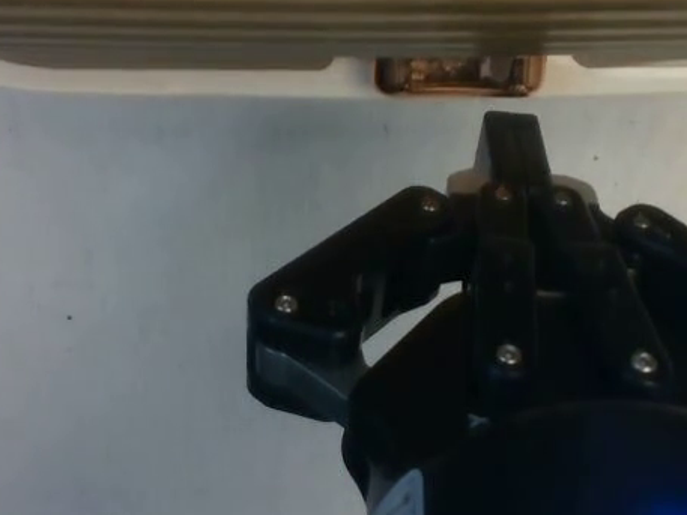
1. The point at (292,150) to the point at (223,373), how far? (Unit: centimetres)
11.9 centimetres
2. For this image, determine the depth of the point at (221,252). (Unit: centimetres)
42.2 centimetres
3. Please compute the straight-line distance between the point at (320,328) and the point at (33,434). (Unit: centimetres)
35.7 centimetres
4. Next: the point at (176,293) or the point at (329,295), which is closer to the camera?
the point at (329,295)
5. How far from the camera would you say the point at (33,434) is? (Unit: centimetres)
46.8 centimetres
